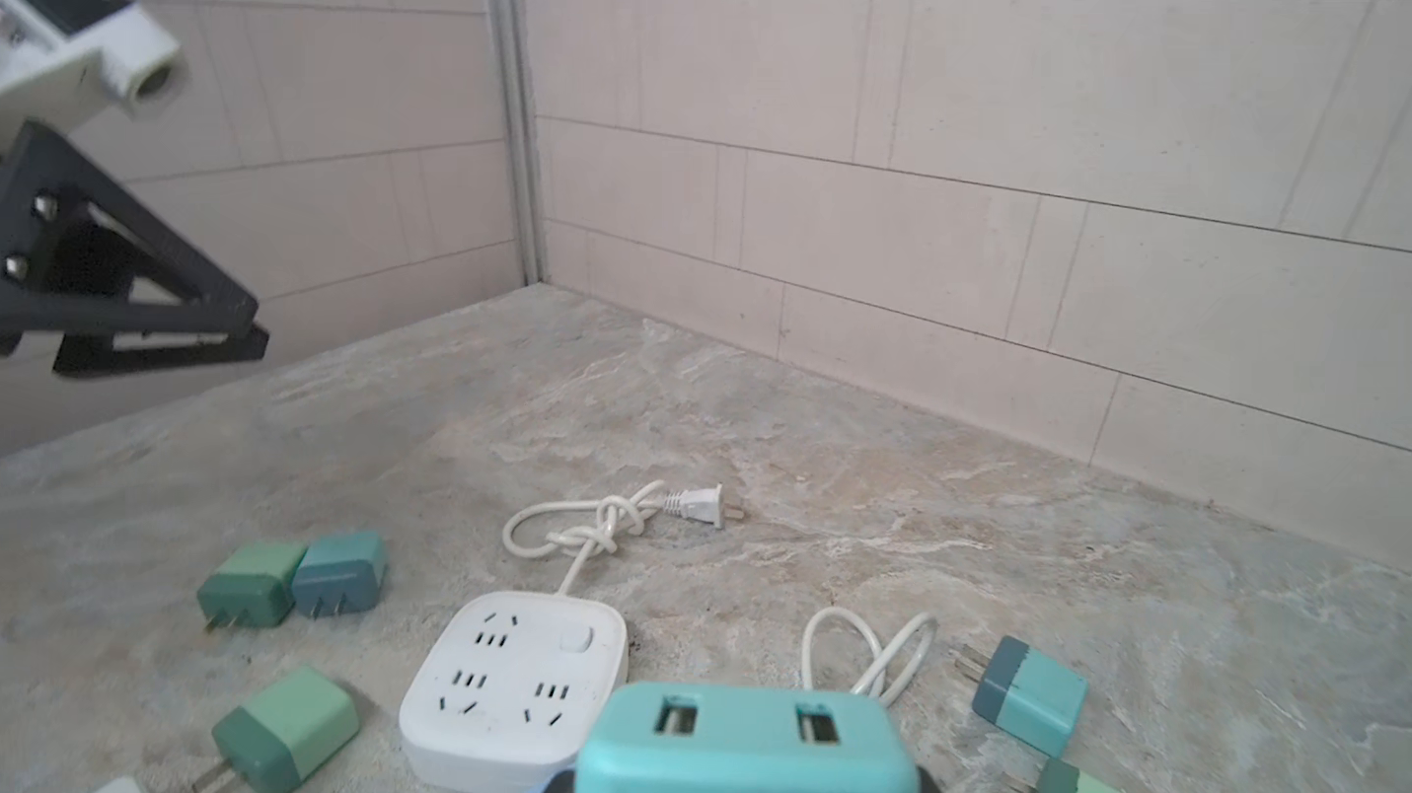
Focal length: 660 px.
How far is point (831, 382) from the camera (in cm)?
68.3
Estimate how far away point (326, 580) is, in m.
0.389
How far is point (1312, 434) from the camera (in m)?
0.500
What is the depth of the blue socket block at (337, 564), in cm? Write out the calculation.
True span ≈ 4.6 cm
Edges: (333, 535), (344, 612)
Apparent span = √((344 - 333)² + (612 - 535)²) = 78 px
Distance = focal length · true span / apparent span = 660 · 4.6 / 78 = 38.9 cm
